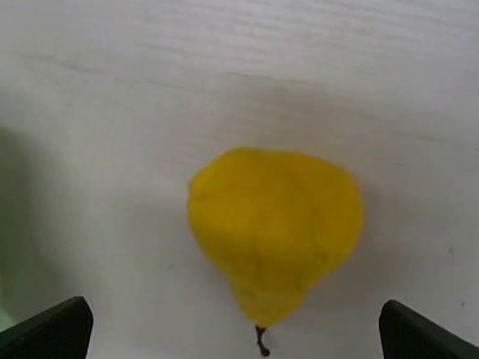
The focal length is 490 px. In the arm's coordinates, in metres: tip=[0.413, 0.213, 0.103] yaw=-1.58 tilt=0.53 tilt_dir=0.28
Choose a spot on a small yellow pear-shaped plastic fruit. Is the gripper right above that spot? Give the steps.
Small yellow pear-shaped plastic fruit: pixel (275, 232)
Going straight down, the gripper lands at: (249, 271)
Error right in the picture ≈ 0.010 m
Error up in the picture ≈ 0.017 m
Picture right, in the arm's axes = (cos(yaw), sin(yaw)) = (cos(-1.58), sin(-1.58)) = (-0.009, -1.000)
Picture up, in the arm's axes = (-sin(yaw), cos(yaw)) = (1.000, -0.009)
Move = error right × picture right + error up × picture up = 0.010 × (-0.009, -1.000) + 0.017 × (1.000, -0.009) = (0.017, -0.010) m
Goal = tip + move = (0.413, 0.213) + (0.017, -0.010) = (0.430, 0.203) m
Length of the move = √(0.017² + (-0.010)²) = 0.01972 m
Lined up (within 0.02 m)? 0.01972 < 0.02, so yes
